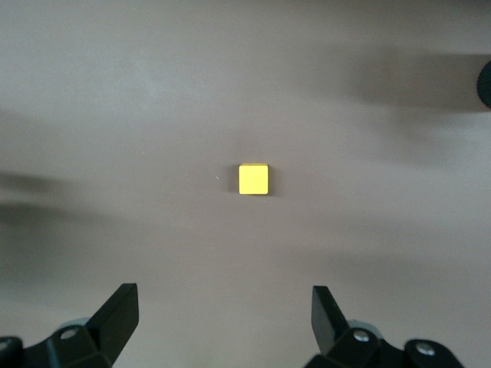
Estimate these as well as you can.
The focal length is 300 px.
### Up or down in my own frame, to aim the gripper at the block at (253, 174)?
up

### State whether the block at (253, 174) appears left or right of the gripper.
right

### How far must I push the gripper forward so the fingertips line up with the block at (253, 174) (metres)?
about 0.355 m

